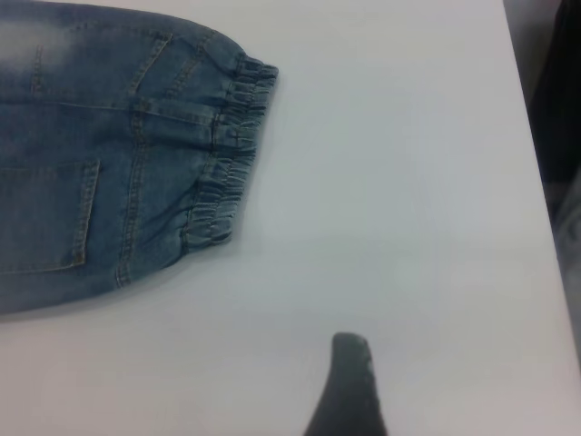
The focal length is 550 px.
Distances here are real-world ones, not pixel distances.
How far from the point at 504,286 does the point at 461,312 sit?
0.04 meters

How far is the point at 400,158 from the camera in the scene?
0.50 m

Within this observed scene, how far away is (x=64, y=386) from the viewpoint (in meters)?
0.41

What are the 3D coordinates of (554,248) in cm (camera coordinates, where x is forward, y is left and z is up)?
(44.9, -21.6, -2.0)

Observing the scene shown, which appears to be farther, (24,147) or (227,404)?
(24,147)

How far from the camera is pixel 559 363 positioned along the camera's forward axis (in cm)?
39.8

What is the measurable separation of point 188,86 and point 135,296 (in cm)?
21.2

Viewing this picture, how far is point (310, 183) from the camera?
0.49 m

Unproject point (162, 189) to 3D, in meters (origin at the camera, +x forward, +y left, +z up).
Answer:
(0.491, 0.109, 0.030)

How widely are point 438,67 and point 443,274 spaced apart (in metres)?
0.23

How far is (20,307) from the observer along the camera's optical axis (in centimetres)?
43.7

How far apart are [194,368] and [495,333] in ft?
0.73

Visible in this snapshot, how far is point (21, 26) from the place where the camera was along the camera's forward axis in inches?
23.61

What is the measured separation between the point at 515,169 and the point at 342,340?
0.22m

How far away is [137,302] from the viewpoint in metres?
0.44

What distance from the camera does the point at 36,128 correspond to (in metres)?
0.54

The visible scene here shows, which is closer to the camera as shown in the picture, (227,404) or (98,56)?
(227,404)

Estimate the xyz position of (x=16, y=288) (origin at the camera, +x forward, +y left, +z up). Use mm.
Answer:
(447, 216, -52)

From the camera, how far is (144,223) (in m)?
0.47

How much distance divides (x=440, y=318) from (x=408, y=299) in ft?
0.09

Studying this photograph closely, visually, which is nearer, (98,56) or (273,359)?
(273,359)
